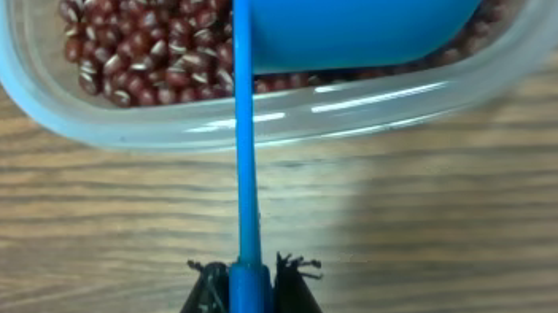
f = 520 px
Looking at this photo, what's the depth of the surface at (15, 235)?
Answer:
~22.2 centimeters
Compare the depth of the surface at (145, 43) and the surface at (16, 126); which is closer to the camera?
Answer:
the surface at (145, 43)
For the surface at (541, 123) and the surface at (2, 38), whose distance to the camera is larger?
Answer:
the surface at (541, 123)
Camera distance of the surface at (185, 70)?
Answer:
~15.1 centimeters
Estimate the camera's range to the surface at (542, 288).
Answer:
~18.5 centimeters
